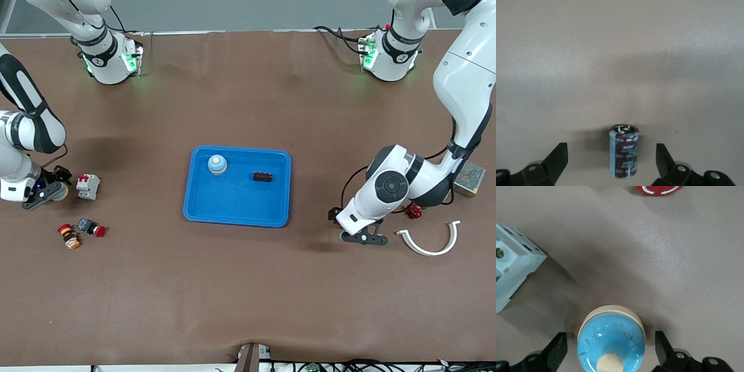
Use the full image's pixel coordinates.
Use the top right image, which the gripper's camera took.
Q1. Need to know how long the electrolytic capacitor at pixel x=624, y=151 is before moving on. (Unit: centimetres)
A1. roughly 5.2 cm

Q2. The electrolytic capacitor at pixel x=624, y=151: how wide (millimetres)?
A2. roughly 28 mm

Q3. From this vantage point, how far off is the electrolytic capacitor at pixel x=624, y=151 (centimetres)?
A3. roughly 14.1 cm

